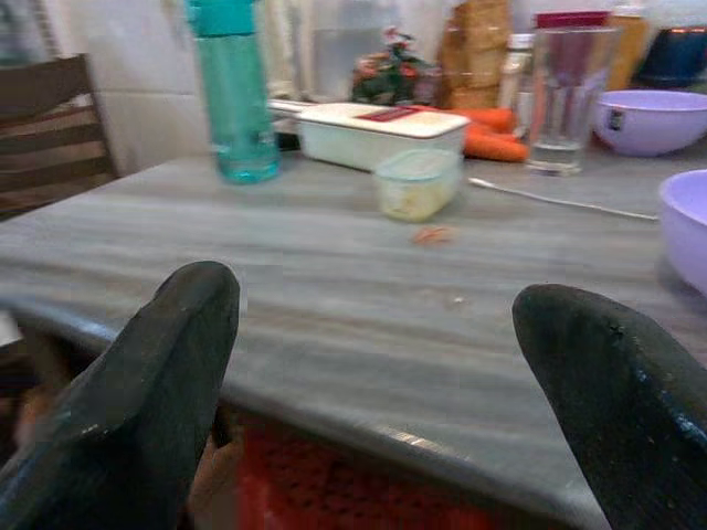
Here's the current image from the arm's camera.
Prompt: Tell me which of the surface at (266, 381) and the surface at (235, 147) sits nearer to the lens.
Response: the surface at (266, 381)

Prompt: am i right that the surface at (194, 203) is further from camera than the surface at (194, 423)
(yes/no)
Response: yes

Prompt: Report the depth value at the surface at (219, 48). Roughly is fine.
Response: approx. 19 inches

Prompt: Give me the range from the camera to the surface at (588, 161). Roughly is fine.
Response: approx. 22 inches

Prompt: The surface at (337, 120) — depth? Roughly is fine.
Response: approx. 22 inches

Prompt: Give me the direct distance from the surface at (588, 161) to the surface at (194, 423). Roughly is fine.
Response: approx. 24 inches

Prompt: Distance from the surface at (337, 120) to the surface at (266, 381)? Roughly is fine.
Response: approx. 15 inches

